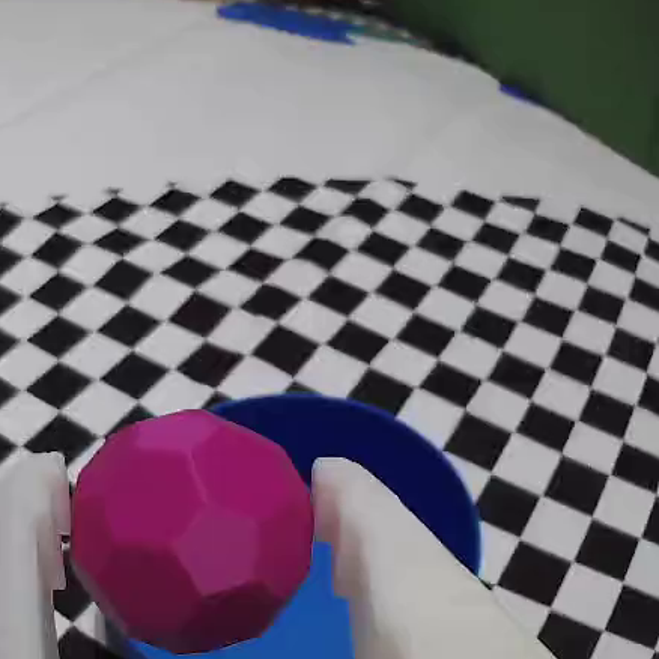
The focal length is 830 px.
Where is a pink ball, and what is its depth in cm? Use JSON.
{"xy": [193, 525], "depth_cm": 11.1}
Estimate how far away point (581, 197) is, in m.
0.392
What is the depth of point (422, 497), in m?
0.239
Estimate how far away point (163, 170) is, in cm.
41.1
